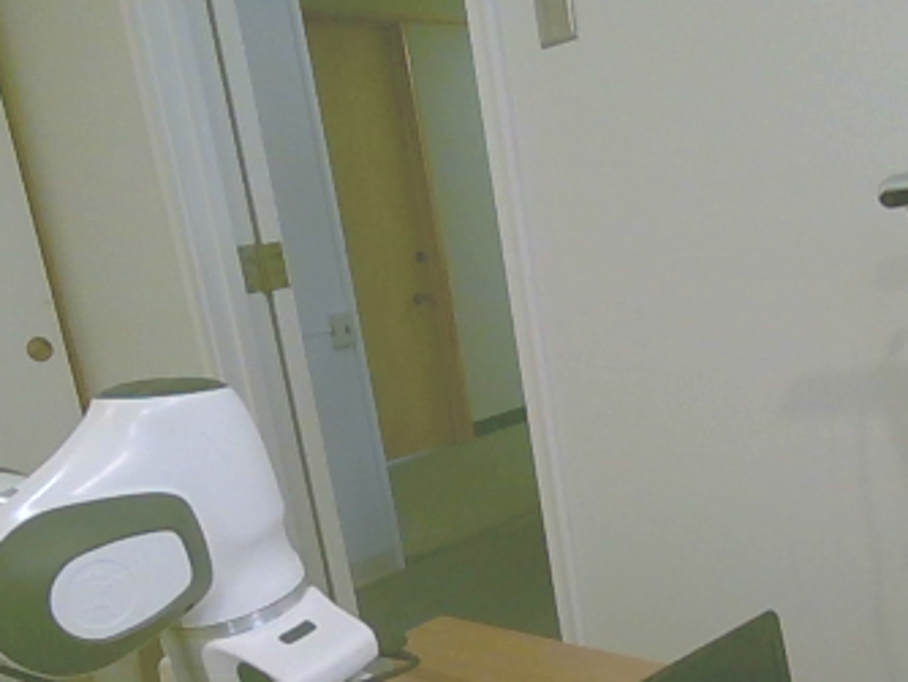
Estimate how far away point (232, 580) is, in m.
0.59
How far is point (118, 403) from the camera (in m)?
0.56
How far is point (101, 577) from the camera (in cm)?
51.6
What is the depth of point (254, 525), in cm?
59.0
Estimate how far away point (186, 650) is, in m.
0.60
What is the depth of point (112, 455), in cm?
54.3
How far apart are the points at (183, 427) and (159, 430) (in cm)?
1.2
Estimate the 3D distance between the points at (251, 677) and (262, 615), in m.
0.04
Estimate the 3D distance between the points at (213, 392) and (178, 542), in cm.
8.6
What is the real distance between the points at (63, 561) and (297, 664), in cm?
13.2
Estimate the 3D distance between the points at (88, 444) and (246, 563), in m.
0.10
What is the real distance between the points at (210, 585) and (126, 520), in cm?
5.9
